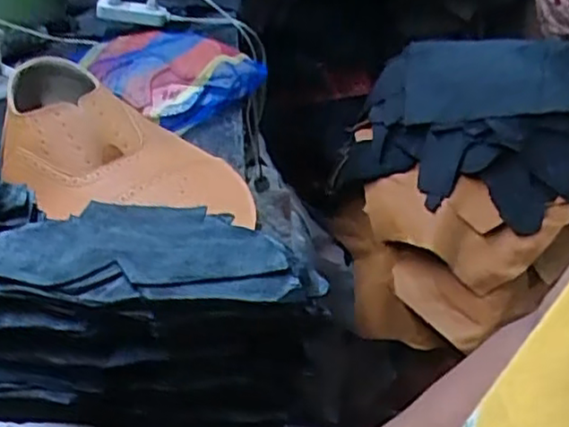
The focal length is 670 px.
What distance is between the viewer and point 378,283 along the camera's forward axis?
1057 mm

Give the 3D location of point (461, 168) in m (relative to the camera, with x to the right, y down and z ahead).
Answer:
(0.256, -0.065, 0.986)

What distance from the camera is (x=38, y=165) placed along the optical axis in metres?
0.600

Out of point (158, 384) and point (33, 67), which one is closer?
point (158, 384)

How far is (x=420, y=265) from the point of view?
101.1cm

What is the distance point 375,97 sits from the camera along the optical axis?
3.682 ft

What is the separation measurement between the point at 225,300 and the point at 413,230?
2.160ft

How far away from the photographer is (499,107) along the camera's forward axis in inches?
38.52

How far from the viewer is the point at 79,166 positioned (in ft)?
1.978

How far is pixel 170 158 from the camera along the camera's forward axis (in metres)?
0.649

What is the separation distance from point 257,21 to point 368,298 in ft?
2.286

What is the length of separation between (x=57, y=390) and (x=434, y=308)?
71.1 centimetres

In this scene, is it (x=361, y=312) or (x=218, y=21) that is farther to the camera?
(x=361, y=312)

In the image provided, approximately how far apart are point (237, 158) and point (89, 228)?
0.935ft

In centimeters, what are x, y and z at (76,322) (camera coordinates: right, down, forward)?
(-11.3, 5.9, 36.1)

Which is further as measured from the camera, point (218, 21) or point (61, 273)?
point (218, 21)

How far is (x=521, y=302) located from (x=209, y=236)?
2.334 feet

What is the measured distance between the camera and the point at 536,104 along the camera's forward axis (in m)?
0.986

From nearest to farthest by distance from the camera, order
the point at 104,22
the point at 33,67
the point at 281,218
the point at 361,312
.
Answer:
the point at 33,67 → the point at 104,22 → the point at 361,312 → the point at 281,218

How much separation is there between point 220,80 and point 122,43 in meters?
0.159

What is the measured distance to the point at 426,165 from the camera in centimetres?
100.5

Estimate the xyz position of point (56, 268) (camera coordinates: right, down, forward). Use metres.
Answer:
(-0.129, 0.031, 0.378)

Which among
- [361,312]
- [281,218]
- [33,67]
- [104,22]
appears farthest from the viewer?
[281,218]
